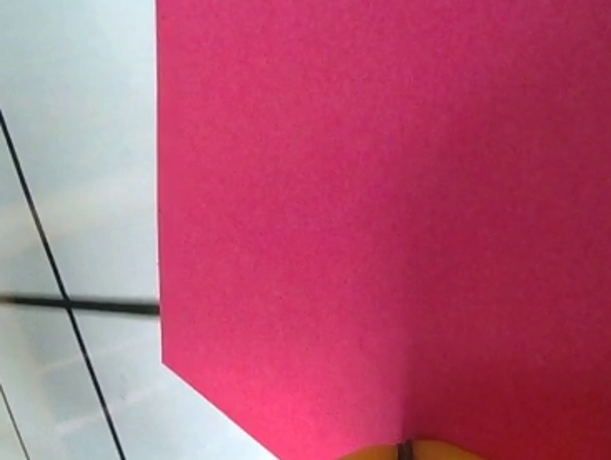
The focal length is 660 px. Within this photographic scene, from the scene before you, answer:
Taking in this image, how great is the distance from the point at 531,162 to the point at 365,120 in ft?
0.07

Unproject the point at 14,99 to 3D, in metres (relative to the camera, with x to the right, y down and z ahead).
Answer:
(-0.067, -0.030, 0.162)

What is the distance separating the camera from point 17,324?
21.9 centimetres

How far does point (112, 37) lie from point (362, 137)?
0.06 meters

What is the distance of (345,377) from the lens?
0.10m

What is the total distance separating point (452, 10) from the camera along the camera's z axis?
0.214 ft

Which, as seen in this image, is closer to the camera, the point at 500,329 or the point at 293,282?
the point at 500,329

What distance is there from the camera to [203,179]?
11.1 cm

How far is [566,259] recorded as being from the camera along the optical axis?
64 mm

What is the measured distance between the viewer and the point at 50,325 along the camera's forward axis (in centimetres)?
19.5

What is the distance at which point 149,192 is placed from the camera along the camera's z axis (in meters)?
0.13

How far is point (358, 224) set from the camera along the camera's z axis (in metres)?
0.09

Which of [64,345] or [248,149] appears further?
[64,345]

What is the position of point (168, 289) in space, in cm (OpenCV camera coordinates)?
(-2.6, 1.2, 13.2)

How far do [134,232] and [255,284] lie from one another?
3.9 centimetres

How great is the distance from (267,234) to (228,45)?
0.03 m

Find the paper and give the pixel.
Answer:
[526, 114]

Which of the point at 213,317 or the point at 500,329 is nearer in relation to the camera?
the point at 500,329
